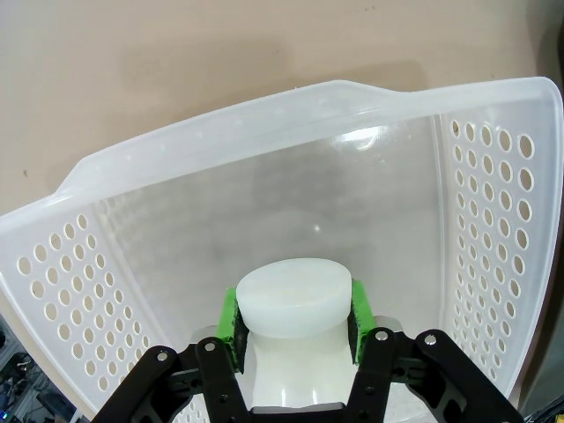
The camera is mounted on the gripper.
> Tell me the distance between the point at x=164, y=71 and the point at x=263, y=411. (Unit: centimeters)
14.5 cm
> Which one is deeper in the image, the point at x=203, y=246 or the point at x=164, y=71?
the point at x=203, y=246
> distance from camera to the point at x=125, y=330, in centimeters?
16.2 cm
